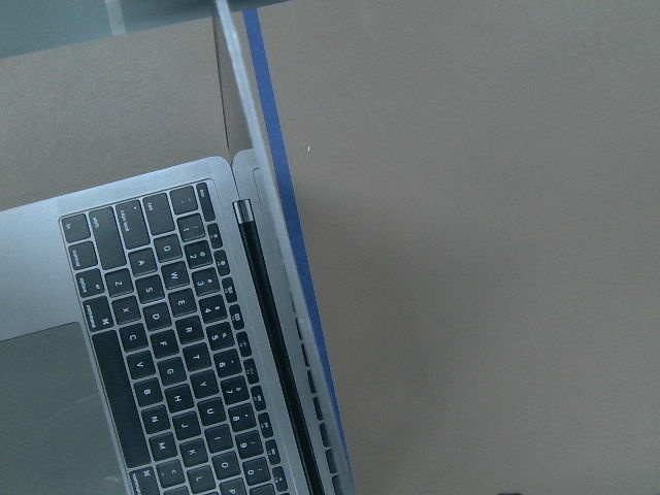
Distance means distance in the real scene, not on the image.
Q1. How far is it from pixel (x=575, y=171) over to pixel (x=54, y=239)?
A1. 36.6 centimeters

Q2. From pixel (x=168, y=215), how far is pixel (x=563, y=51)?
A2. 29.9 centimeters

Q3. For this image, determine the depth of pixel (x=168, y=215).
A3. 33.1 centimeters

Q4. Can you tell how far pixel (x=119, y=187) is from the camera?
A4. 33.2 centimeters

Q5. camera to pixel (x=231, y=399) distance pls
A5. 33.1 centimeters

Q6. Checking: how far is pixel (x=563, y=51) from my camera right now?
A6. 33.5 centimeters

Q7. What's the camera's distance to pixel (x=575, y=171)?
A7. 33.6 centimeters

